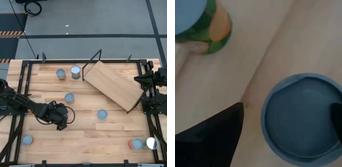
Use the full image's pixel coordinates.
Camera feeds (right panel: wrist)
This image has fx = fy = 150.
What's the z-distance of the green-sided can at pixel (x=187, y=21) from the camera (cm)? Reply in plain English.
From the lens, the green-sided can at pixel (x=187, y=21) is about 11.5 cm away.
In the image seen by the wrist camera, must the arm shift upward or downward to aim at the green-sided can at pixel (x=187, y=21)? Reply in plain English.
To be aimed dead at the green-sided can at pixel (x=187, y=21), I should move in my camera view up.
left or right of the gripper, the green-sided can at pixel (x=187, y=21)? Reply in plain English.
With respect to the fingers, the green-sided can at pixel (x=187, y=21) is located on the left.
